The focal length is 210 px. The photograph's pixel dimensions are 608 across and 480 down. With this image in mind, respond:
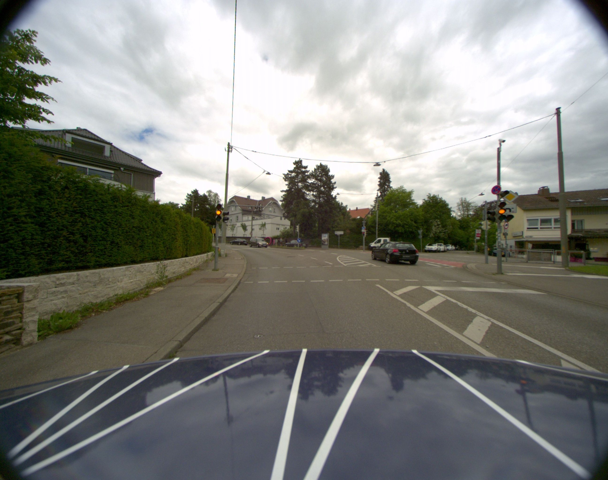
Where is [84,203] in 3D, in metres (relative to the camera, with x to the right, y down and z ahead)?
(-5.11, -0.90, 4.95)

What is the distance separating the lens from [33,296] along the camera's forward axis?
3.11 meters

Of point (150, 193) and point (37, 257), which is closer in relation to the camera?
point (37, 257)

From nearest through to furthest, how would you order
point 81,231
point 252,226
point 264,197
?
point 81,231 → point 252,226 → point 264,197

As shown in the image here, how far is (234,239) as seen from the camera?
56441 millimetres

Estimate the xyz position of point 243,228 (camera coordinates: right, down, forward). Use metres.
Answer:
(-18.24, -3.98, 62.65)

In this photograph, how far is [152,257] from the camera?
24.7 feet

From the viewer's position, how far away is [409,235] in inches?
1450

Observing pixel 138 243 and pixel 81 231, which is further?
pixel 138 243

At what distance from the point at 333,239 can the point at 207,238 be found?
86.3 ft

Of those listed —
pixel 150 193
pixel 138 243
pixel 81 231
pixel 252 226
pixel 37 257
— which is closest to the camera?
pixel 37 257

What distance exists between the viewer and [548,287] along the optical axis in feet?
25.0

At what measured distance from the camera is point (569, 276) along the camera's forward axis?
976cm

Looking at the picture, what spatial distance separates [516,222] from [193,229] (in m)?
44.3

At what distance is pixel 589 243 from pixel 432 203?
20492 mm

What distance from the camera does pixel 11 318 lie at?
2783 millimetres

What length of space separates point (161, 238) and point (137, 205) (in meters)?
1.74

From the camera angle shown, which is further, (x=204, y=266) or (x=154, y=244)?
(x=204, y=266)

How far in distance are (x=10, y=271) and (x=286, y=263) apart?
1177 cm

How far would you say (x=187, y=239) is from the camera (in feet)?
36.4

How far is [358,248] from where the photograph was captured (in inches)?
1496

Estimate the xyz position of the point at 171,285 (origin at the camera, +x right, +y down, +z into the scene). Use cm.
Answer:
(-459, 149, 731)

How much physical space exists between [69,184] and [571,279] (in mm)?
17058
